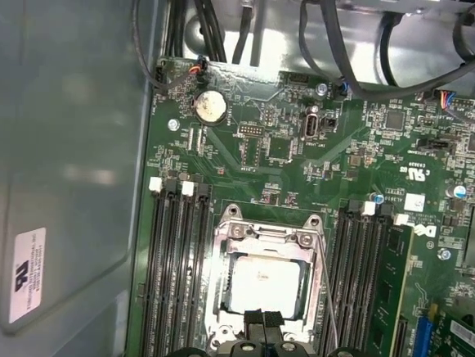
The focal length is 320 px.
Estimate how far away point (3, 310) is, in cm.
10.4
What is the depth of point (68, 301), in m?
0.146
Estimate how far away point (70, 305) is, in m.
0.149
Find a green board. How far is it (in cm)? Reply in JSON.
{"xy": [255, 161], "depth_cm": 22.2}
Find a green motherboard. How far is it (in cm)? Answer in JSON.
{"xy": [282, 146], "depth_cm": 22.1}
